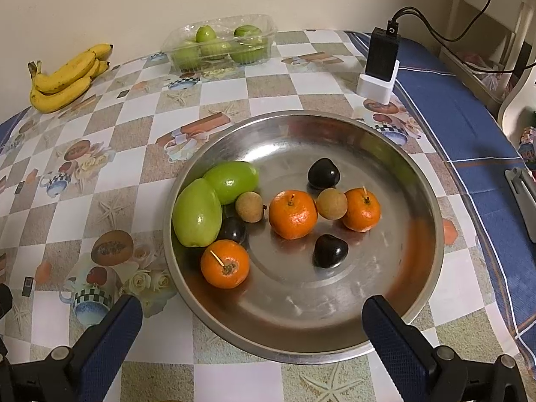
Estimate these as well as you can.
**90 mm of clearance, enough for the green mango @ <198, 212>?
A: No
B: Yes**
B

**What is the depth value of the steel bowl?
A: 336 mm
B: 193 mm**
B

